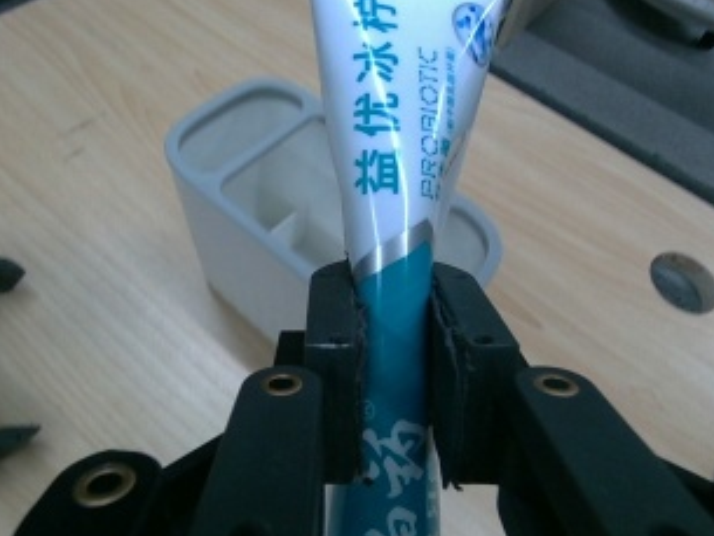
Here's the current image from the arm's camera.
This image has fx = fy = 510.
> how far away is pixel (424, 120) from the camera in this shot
93 millimetres
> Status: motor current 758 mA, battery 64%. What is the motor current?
The motor current is 758 mA.
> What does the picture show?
A black gripper holds a white and teal tube in front of a pale, divided container on a light wood-grain table.
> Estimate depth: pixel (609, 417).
64 millimetres
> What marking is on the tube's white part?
It has teal Chinese characters and the word "PROBIOTIC" printed along it.
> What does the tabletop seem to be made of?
Light wood or wood-look laminate.
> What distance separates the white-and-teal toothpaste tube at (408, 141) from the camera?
92 millimetres
